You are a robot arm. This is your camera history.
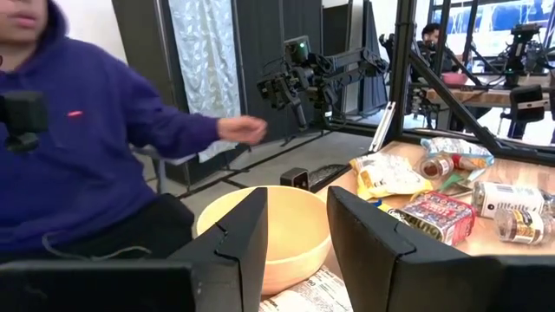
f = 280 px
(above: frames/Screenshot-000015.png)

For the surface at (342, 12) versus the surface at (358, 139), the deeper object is the surface at (342, 12).
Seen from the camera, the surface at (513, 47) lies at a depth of 148 centimeters.
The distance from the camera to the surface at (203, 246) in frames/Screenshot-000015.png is 6 centimeters.
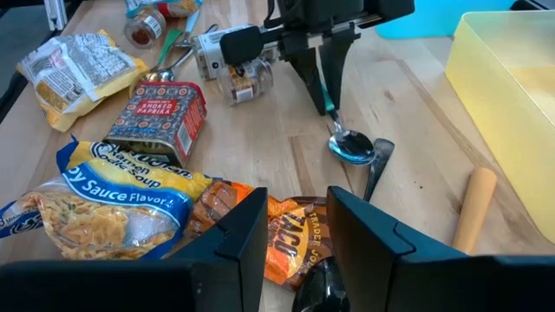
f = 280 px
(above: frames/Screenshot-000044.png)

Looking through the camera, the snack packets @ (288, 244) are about 21 centimeters away.
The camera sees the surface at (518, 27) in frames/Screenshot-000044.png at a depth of 33 centimeters.
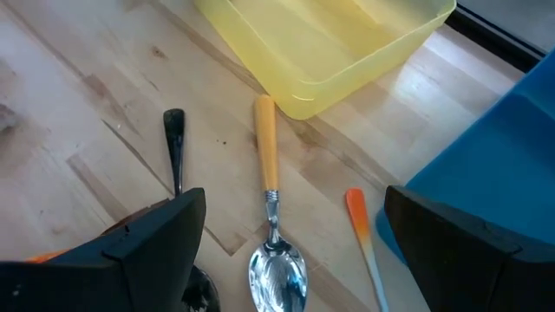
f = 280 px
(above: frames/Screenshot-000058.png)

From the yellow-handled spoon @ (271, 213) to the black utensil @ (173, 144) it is 10 centimeters.
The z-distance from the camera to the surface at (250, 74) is 29 centimeters.
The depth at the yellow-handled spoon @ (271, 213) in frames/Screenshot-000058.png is 22 centimeters.
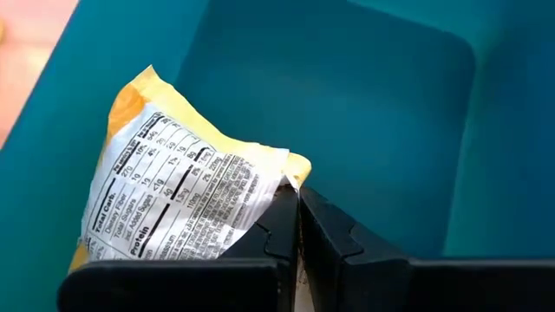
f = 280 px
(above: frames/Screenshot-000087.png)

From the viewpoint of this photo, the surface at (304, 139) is 16 centimeters away.
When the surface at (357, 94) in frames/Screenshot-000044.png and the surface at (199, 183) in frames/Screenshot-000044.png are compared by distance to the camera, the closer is the surface at (199, 183) in frames/Screenshot-000044.png.
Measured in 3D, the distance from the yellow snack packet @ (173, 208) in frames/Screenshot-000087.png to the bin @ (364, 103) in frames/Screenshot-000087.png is 12 centimeters.
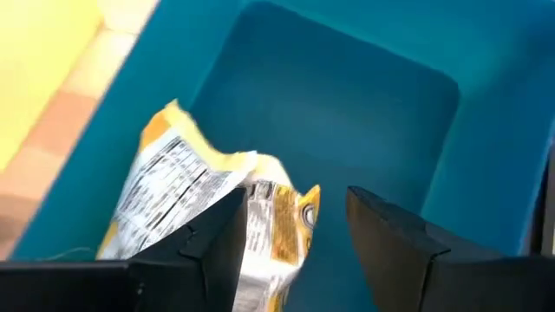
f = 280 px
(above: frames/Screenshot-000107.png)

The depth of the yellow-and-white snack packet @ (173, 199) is 14 centimeters.
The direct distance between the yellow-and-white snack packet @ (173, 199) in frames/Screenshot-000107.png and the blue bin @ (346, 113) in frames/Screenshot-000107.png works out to 12 centimeters.
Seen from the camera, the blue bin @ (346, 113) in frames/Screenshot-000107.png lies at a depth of 19 centimeters.
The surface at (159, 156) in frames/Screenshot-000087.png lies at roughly 10 centimeters from the camera.
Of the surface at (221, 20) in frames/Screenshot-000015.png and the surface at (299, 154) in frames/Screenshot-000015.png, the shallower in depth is the surface at (221, 20) in frames/Screenshot-000015.png.
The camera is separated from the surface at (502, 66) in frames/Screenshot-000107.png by 17 centimeters.
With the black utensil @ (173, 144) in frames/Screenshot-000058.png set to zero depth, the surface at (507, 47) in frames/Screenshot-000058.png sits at 7 centimeters.
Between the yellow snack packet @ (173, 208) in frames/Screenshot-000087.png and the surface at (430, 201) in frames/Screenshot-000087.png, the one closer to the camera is the yellow snack packet @ (173, 208) in frames/Screenshot-000087.png.
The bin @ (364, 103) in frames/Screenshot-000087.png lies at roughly 16 centimeters from the camera.
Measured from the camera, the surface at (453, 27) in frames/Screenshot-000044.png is 40 centimeters away.
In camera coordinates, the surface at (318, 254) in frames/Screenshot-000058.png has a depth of 22 centimeters.
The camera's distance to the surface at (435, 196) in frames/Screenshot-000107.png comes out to 18 centimeters.
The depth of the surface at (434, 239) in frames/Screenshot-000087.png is 15 centimeters.
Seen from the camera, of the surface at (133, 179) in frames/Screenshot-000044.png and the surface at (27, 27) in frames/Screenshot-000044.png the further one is the surface at (27, 27) in frames/Screenshot-000044.png.
